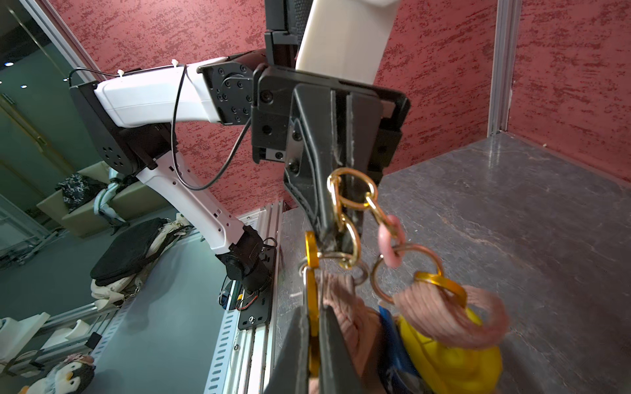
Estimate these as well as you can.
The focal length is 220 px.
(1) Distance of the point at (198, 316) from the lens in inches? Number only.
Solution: 21.0
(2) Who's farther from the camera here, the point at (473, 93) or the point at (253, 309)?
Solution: point at (473, 93)
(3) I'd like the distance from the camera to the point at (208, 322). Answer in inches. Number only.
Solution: 20.0
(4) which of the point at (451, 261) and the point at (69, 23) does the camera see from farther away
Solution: point at (69, 23)
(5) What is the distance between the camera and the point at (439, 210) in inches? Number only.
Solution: 20.4
